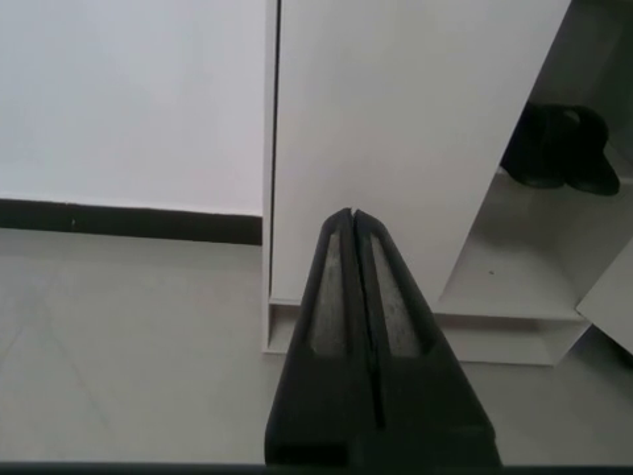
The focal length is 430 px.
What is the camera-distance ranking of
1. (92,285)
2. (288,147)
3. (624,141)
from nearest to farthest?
(288,147)
(624,141)
(92,285)

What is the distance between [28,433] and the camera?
55.7 cm

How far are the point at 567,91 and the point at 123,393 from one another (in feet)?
2.55

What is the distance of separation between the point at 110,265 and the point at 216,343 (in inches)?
10.06

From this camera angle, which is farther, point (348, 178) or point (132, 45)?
point (132, 45)

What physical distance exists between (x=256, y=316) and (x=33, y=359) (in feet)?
1.08

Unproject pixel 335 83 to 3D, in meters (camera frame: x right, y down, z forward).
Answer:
(0.017, -0.131, 0.368)

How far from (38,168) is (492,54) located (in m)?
0.72

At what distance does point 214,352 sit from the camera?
26.01 inches

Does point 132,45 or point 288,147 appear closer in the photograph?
point 288,147

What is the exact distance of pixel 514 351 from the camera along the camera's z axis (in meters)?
0.69

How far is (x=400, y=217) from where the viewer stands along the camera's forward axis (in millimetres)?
473

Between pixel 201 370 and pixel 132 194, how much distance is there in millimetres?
337

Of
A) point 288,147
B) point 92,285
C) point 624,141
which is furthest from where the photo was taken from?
point 92,285

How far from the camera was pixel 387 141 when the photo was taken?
409 millimetres

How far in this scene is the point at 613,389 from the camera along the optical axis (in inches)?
26.77

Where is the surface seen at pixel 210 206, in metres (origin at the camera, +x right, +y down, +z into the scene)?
(-0.190, -0.056, 0.779)

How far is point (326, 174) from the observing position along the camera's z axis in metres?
0.43

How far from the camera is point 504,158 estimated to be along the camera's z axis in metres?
0.51

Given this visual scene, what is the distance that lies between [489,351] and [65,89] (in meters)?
0.77

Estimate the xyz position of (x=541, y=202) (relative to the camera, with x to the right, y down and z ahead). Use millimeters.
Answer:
(391, -61, 747)

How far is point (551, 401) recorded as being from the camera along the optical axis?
654 mm
